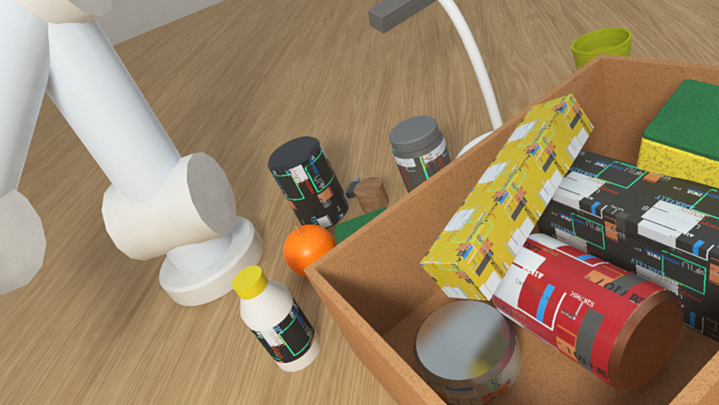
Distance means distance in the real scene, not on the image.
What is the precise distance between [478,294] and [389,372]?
0.08m

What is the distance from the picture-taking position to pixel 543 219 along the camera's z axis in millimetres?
447

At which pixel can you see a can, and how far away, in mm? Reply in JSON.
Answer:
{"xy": [468, 353], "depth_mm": 383}

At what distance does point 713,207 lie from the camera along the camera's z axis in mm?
341

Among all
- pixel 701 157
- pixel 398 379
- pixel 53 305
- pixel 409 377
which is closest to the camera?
pixel 409 377

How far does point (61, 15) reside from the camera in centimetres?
46.5

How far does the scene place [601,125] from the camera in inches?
21.12

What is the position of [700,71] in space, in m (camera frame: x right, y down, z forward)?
(0.298, -0.115, 0.425)

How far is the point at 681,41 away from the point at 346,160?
1.696ft

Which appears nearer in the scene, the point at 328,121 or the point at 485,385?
the point at 485,385

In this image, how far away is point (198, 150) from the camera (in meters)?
1.06

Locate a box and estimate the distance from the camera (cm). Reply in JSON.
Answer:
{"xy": [508, 200], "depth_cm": 36.4}

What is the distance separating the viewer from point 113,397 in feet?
1.80

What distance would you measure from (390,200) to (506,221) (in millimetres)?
299

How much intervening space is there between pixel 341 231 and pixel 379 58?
2.095ft

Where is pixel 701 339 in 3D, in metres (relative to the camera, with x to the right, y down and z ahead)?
(0.255, 0.102, 0.361)

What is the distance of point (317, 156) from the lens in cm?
60.6

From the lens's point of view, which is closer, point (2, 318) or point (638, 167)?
point (638, 167)

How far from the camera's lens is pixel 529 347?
1.334 ft

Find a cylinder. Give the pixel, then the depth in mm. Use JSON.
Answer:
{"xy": [371, 194], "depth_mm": 624}
